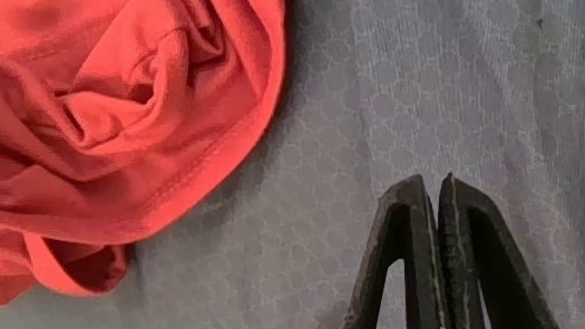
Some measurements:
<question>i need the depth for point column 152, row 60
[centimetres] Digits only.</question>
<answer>24.2</answer>
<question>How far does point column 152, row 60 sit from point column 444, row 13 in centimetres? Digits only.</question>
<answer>9.6</answer>
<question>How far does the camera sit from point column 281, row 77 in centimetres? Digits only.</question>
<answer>22.7</answer>
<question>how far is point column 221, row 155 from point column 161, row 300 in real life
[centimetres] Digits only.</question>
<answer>7.7</answer>
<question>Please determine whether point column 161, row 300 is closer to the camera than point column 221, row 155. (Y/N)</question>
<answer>N</answer>
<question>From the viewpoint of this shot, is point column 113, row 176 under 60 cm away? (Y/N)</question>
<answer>Y</answer>
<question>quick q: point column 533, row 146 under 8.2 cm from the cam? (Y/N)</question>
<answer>N</answer>
